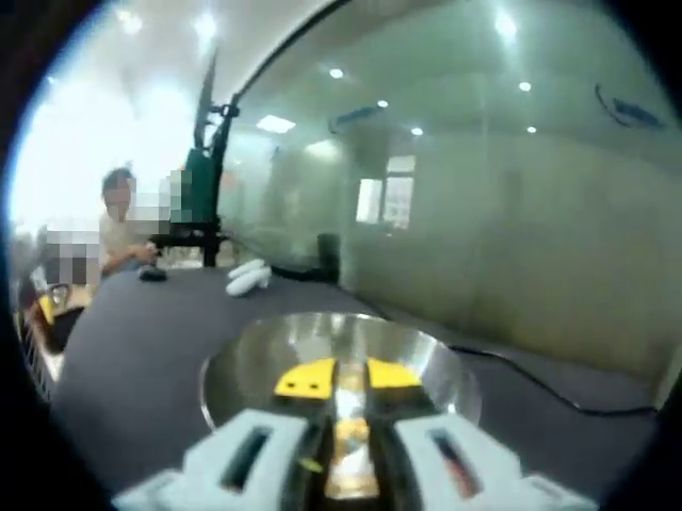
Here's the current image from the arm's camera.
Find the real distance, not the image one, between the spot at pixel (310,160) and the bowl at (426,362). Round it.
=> Best guess: 81 centimeters.
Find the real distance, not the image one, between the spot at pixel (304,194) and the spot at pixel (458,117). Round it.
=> Best guess: 62 centimeters.
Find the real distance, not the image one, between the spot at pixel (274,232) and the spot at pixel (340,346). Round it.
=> Best guess: 91 centimeters.
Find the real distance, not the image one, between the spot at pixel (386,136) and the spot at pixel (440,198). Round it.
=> Best guess: 24 centimeters.
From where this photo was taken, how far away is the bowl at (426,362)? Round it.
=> 18 centimeters.
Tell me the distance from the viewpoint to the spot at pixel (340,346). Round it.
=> 22 centimeters, roughly.
